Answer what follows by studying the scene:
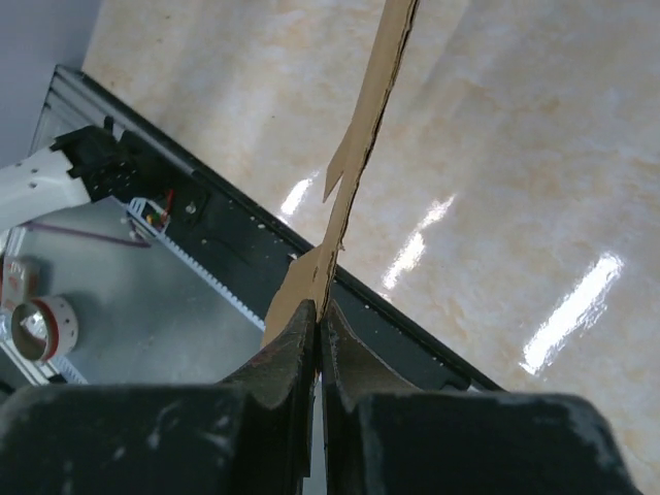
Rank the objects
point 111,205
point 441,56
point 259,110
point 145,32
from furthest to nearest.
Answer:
1. point 111,205
2. point 145,32
3. point 259,110
4. point 441,56

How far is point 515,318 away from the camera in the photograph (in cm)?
44.5

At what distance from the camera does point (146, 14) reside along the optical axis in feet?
2.03

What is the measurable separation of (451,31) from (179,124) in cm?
40.4

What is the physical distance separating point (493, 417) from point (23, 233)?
3.223ft

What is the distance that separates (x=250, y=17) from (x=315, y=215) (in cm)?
28.5

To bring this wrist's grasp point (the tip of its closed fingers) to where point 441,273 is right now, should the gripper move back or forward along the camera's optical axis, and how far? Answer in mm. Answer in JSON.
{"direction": "forward", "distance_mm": 325}

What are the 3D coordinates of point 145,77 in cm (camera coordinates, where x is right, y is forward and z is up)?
(-29.0, 63.2, 27.3)

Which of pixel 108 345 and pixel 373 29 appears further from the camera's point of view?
pixel 108 345

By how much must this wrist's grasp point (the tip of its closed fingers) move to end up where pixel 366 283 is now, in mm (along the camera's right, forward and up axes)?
(50, 364, -21)

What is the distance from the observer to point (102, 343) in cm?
72.5

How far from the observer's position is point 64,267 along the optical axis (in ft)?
2.46

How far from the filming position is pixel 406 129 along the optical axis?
47.4 centimetres

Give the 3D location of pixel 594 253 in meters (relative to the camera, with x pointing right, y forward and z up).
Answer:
(0.270, 0.408, -0.002)

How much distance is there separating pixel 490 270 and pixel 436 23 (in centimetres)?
28.3

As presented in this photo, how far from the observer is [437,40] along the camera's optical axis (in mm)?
450

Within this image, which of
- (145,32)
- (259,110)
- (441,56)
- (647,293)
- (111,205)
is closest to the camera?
(647,293)

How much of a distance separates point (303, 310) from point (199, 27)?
1.963ft

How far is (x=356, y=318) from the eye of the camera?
0.52 m

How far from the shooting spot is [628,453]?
0.41 m

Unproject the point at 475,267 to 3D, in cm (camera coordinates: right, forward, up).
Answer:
(16.6, 45.7, -1.9)

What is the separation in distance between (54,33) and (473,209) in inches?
29.09

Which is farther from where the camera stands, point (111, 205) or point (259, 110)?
point (111, 205)

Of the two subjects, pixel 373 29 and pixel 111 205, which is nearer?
pixel 373 29

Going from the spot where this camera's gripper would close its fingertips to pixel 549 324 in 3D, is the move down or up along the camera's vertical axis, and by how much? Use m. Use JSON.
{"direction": "down", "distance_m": 0.059}

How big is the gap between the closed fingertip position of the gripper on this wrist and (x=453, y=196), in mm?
352

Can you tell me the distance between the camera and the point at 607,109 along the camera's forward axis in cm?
39.2
